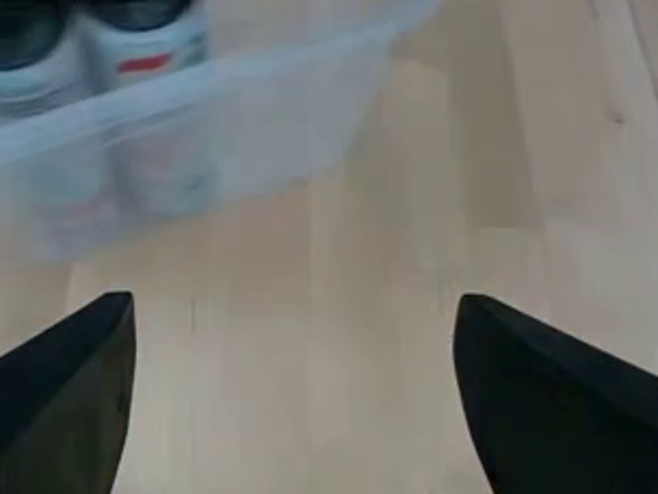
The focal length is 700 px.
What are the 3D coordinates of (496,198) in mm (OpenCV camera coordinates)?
(102, -31, 463)

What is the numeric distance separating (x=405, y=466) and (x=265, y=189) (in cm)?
18.0

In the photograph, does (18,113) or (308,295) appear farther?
(308,295)

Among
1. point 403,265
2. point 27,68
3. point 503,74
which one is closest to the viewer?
point 27,68

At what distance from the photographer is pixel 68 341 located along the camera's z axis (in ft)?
0.273

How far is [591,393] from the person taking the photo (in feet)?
0.257

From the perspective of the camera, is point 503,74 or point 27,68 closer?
point 27,68

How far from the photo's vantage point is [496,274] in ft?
1.436

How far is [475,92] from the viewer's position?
500 millimetres

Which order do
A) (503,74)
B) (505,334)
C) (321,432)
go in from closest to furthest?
(505,334) < (321,432) < (503,74)

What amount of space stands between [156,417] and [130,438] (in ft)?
0.057

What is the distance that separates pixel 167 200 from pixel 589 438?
0.341 metres

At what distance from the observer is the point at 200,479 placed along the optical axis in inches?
14.15

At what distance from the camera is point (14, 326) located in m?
0.379

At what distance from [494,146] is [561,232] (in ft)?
0.230

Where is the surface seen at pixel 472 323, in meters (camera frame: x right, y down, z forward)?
(0.019, 0.011, 0.104)

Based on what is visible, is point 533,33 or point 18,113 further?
point 533,33

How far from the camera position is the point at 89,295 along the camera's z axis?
0.394 metres

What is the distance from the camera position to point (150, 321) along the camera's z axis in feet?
1.291

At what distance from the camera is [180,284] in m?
0.406

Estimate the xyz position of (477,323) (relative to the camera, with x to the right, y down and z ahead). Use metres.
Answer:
(0.020, 0.010, 0.102)

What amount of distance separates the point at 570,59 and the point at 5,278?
1.353 ft

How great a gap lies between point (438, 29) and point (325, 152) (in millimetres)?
159
